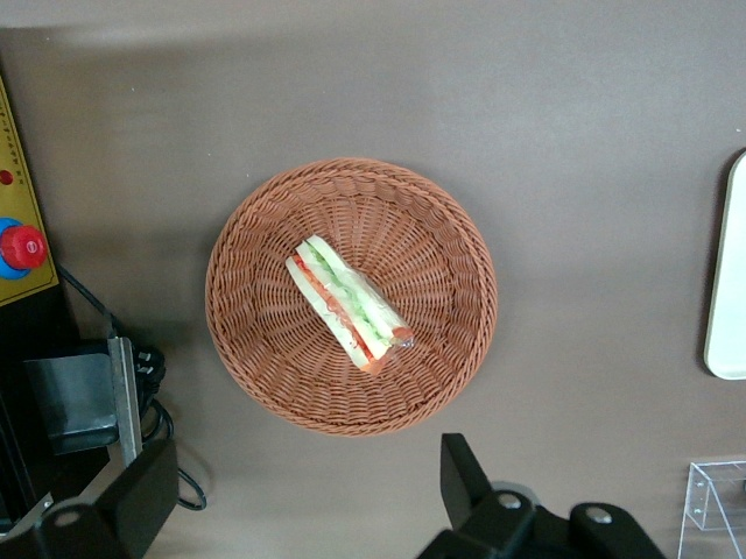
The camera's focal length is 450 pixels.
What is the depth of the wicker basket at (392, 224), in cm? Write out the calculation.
Actual span ≈ 28.8 cm
Edge pixels: (206, 296), (495, 296)
Span in the image = 495 - 206 = 289 px
Depth = focal length · actual span / span in the image = 450 · 28.8 / 289 = 44.8 cm
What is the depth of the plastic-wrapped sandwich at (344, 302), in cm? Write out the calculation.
Actual span ≈ 5.4 cm
Edge pixels: (324, 321), (368, 282)
Span in the image = √((368 - 324)² + (321 - 282)²) = 59 px
Depth = focal length · actual span / span in the image = 450 · 5.4 / 59 = 41.2 cm
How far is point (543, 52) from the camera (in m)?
0.44
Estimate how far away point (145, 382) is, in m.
0.51
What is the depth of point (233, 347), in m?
0.47
